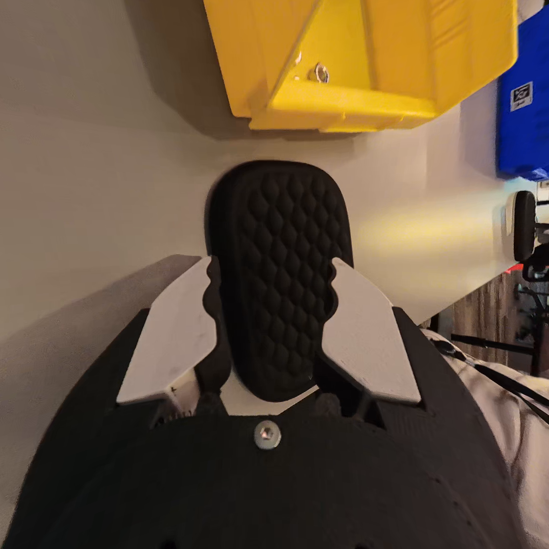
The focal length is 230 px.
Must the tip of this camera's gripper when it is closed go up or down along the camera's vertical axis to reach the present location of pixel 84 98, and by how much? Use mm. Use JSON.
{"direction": "up", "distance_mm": 80}

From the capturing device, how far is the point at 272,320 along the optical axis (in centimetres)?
16.9

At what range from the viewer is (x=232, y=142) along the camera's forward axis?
161 millimetres

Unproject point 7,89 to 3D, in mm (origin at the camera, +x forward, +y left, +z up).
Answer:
(102, 118, 82)

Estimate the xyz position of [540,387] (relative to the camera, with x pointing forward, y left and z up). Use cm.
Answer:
(32.7, -37.8, -16.0)

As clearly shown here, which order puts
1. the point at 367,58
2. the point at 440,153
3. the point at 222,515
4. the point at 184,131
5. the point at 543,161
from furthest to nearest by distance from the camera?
the point at 543,161, the point at 440,153, the point at 367,58, the point at 184,131, the point at 222,515

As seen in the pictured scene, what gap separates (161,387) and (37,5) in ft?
0.582

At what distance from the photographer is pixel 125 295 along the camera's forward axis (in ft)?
0.428

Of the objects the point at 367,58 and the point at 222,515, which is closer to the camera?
the point at 222,515

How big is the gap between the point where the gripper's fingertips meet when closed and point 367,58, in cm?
24.6

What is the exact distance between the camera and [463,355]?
41.8 cm

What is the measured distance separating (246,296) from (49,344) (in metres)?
0.103

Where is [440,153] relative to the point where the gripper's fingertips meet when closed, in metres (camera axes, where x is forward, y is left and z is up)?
(0.198, -0.247, 0.171)

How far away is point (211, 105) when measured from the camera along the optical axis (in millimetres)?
152

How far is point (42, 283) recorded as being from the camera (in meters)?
0.111

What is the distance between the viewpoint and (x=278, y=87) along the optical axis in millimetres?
107

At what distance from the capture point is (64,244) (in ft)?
0.376

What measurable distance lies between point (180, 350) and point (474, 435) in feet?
0.260

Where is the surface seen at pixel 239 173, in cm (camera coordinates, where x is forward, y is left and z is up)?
(15.5, 2.4, 6.8)

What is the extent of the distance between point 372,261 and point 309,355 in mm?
135

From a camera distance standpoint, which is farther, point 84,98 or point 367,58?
point 367,58

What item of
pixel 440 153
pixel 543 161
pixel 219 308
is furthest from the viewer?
pixel 543 161

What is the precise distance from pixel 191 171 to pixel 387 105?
15.4 cm

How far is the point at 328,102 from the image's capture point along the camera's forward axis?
0.460 feet

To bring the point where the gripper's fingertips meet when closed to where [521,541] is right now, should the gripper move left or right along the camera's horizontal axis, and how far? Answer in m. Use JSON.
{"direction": "right", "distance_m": 0.043}

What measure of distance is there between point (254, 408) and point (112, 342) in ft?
0.460

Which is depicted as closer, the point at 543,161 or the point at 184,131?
the point at 184,131
